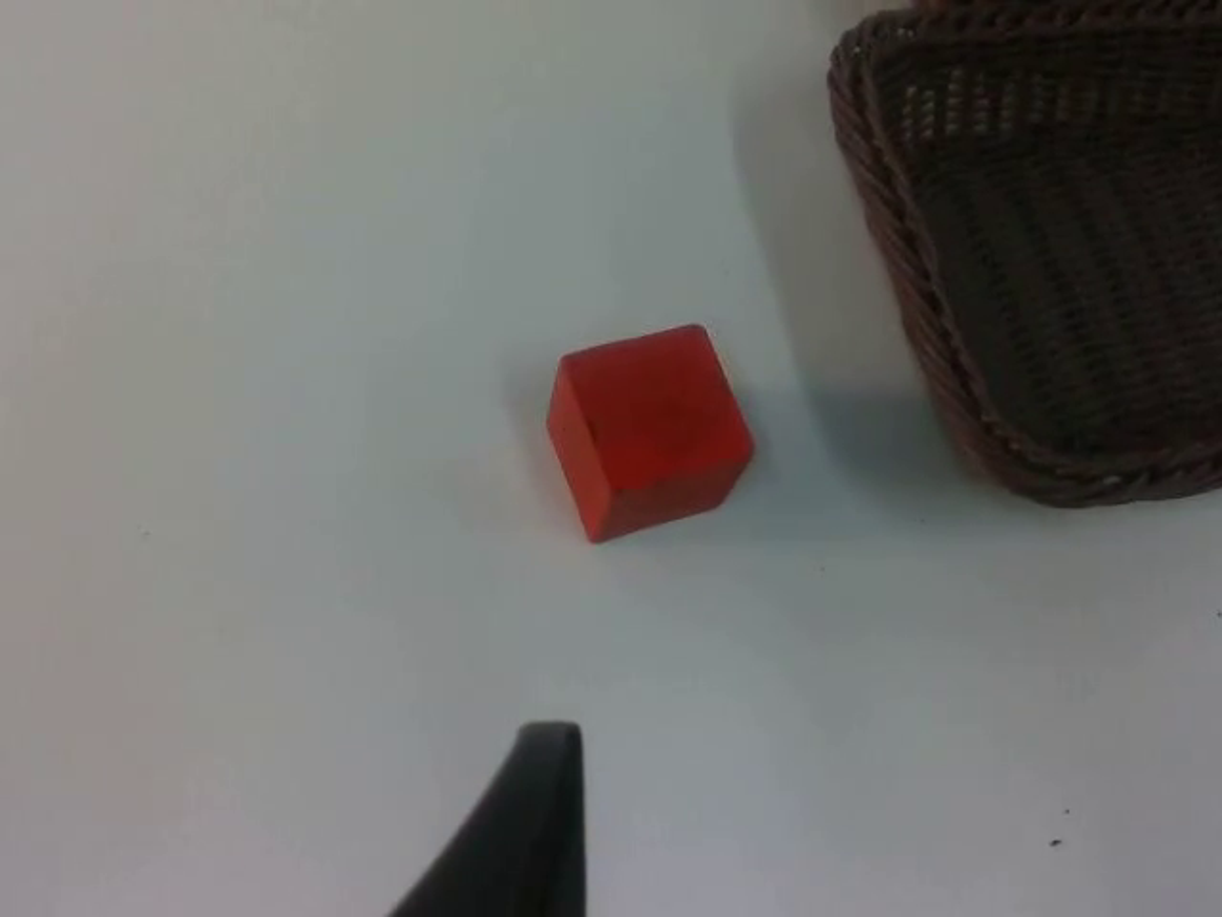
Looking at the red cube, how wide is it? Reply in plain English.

Approximately 2.5 in.

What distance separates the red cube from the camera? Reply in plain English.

Around 14.1 in.

